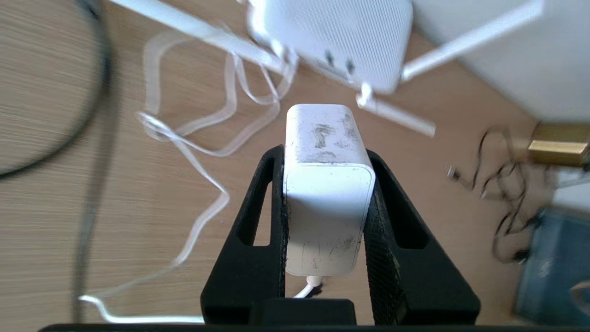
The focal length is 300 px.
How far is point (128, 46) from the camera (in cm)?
24.8
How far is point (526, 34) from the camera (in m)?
0.385
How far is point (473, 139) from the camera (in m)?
0.583
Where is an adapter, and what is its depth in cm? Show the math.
Pixel: (325, 185)
Edge pixels: (283, 190), (373, 190)
Apparent size = 373 - 283 = 90 px
Physical size ≈ 2.9 cm
Depth = focal length · physical size / apparent size = 300 · 2.9 / 90 = 9.7 cm
